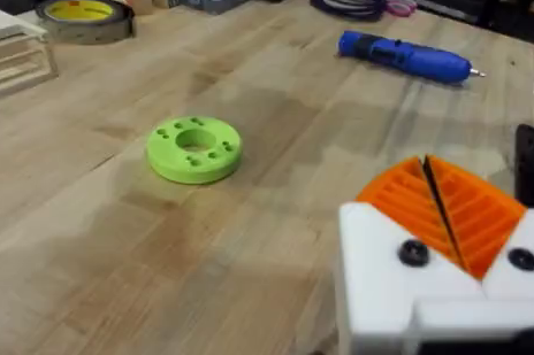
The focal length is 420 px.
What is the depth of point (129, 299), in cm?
29.0
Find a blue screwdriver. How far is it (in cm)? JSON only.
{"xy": [434, 63], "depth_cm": 62.5}
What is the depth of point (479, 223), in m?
0.131
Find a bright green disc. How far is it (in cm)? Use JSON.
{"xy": [193, 143], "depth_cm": 42.3}
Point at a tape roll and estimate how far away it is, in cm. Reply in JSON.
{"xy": [84, 20], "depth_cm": 57.8}
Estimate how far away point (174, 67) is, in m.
0.549
